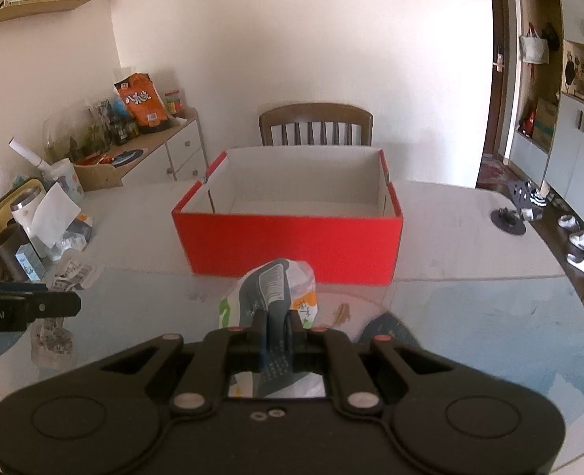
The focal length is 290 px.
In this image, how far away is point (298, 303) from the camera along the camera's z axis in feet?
0.43

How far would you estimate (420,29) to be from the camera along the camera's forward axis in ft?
2.57

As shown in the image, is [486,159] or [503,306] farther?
[486,159]

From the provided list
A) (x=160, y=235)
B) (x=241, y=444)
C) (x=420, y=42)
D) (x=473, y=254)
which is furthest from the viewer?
(x=420, y=42)

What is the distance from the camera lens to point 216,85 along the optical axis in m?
1.00

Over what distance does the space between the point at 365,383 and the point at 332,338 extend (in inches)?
1.04

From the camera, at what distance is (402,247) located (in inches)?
16.24

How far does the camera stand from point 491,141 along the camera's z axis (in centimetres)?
218.8

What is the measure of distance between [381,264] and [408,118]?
0.90 metres

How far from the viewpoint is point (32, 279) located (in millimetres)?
387

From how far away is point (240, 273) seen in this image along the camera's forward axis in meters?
0.38

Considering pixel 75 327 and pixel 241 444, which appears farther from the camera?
pixel 75 327

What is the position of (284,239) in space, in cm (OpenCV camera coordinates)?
(-0.8, 0.2, 33.0)

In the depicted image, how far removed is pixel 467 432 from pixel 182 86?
49.48 inches

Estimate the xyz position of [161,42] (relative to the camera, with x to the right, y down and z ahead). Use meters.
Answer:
(-0.509, -0.783, 0.889)

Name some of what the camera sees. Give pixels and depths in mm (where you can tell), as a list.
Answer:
- red box [288,234]: 324 mm
- small blue carton [31,262]: 376 mm
- white cup [27,210]

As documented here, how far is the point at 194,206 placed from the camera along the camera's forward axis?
1.264 ft

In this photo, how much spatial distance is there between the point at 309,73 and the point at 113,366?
3.612 feet
